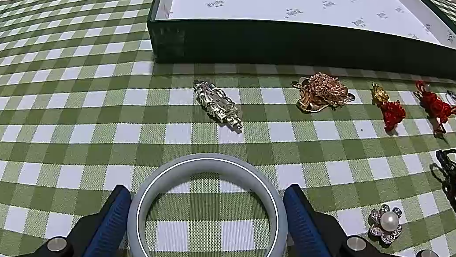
object width the silver brooch at [218, 104]: 0.7 in
estimated 3D distance, the gold brooch at [324, 92] to the pearl flower at [387, 224]: 3.6 in
